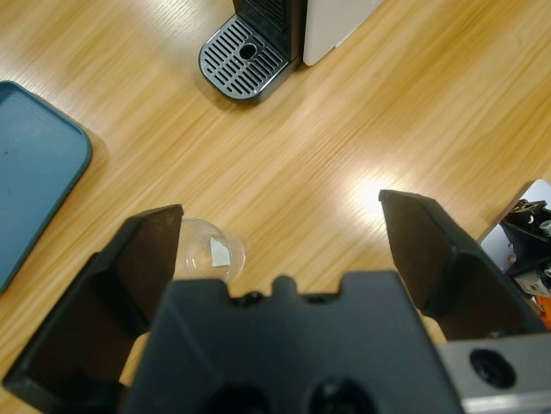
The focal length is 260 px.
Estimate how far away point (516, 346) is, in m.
0.048
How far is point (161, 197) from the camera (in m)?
0.297
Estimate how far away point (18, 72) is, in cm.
31.0
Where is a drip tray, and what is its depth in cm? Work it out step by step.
Location: (239, 62)
Endpoints: (212, 37), (267, 87)
Size in pixels = √((267 − 212)² + (87 − 37)²) = 74 px
Physical size ≈ 8.3 cm
Depth = focal length × physical size ÷ size in pixels = 260 × 8.3 ÷ 74 = 29.2 cm
